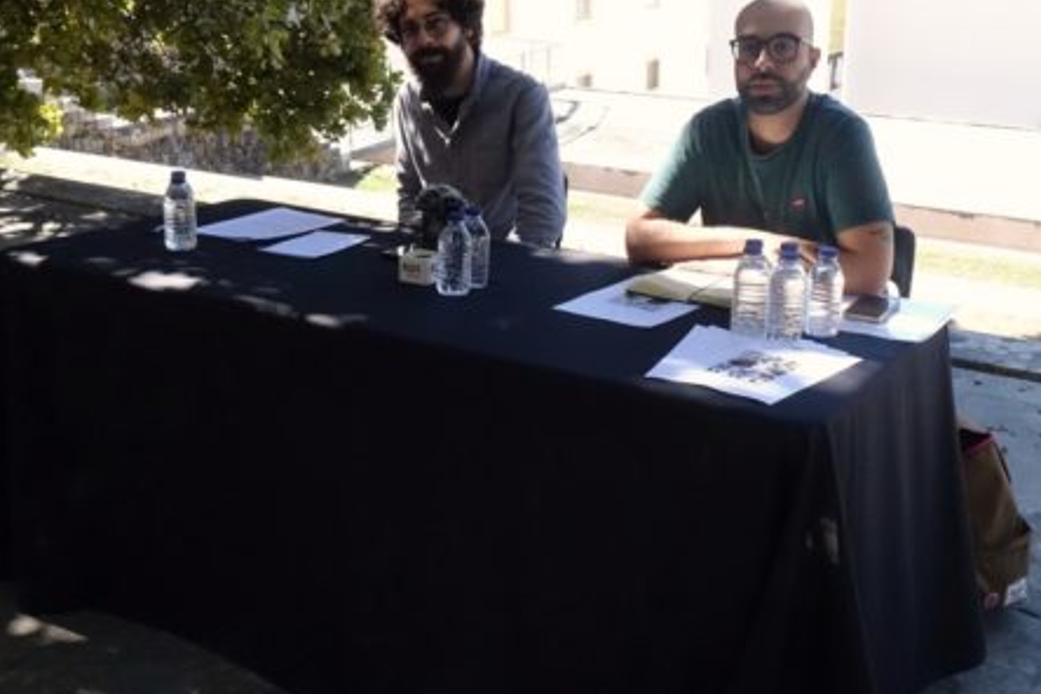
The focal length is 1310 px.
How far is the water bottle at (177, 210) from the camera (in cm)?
284.5
